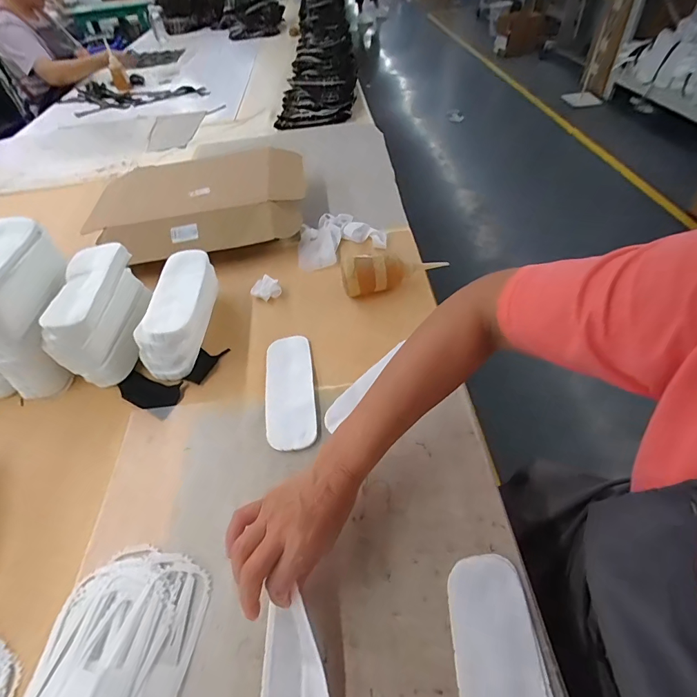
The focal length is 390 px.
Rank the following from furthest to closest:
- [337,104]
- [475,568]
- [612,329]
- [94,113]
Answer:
[94,113] > [337,104] > [475,568] > [612,329]

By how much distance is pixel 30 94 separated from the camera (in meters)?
1.719

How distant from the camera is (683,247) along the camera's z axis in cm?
24.4

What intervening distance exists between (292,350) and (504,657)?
41.8 centimetres

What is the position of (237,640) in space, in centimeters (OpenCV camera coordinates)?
(-10.5, 27.6, 36.9)

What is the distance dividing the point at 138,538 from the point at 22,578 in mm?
123

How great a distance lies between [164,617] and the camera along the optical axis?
379mm

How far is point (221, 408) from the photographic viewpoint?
541mm

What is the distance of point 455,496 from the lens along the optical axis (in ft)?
1.401

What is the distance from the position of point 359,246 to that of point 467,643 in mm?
616

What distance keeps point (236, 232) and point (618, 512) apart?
0.714 metres

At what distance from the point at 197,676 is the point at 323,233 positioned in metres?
0.647

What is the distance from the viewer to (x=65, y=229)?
792mm

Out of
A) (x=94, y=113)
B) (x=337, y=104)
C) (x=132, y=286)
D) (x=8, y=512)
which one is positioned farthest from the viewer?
(x=94, y=113)

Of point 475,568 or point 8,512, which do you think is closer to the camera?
point 475,568

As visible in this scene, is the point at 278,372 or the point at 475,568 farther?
the point at 278,372

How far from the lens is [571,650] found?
0.369 meters

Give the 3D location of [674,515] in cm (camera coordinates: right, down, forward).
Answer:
(20.6, 10.5, 24.6)

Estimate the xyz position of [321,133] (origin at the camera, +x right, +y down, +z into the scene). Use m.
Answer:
(-0.078, -0.613, 1.112)

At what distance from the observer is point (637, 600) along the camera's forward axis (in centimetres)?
27.0

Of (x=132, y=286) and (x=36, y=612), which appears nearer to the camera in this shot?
(x=36, y=612)

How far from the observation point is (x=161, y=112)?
4.661ft
